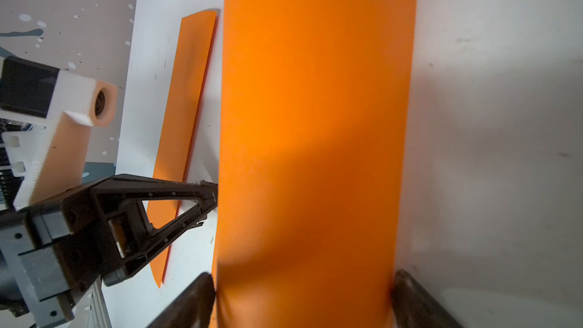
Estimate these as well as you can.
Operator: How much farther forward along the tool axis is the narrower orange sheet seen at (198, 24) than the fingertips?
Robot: Looks like 0.218 m.
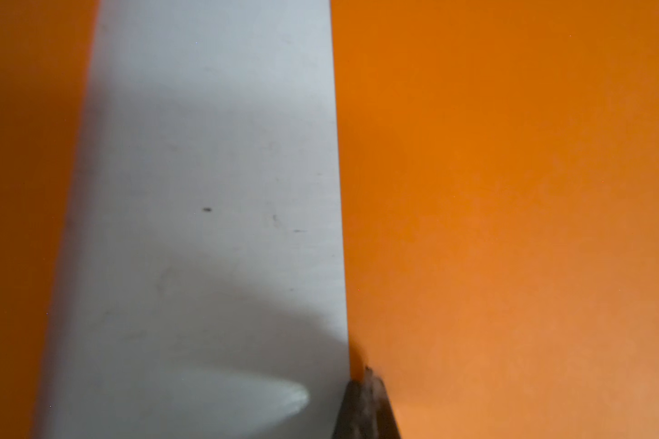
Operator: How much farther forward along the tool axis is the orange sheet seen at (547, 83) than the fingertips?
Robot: Looks like 0.057 m.
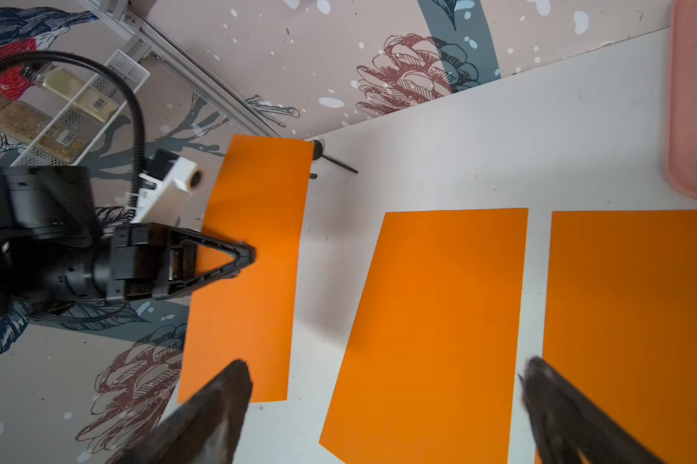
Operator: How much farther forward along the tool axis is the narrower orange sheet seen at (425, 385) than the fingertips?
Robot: Looks like 0.127 m.
